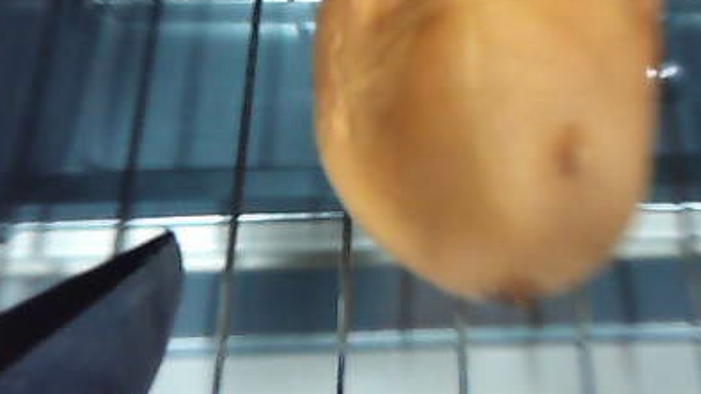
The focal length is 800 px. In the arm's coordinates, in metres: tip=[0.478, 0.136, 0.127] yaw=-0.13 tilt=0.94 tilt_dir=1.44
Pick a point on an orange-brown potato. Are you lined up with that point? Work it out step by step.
Orange-brown potato: pixel (492, 48)
Spot straight below the gripper: (471, 253)
Error right in the picture ≈ 0.002 m
Error up in the picture ≈ 0.021 m
Picture right, in the arm's axes = (cos(yaw), sin(yaw)) = (cos(-0.13), sin(-0.13)) = (0.992, -0.130)
Picture up, in the arm's axes = (-sin(yaw), cos(yaw)) = (0.130, 0.992)
Move = error right × picture right + error up × picture up = 0.002 × (0.992, -0.130) + 0.021 × (0.130, 0.992) = (0.005, 0.021) m
New position = tip + move = (0.478, 0.136) + (0.005, 0.021) = (0.483, 0.157) m
Length of the move = √(0.005² + 0.021²) = 0.022 m
Lined up (within 0.02 m)? 0.022 ≥ 0.02, so no
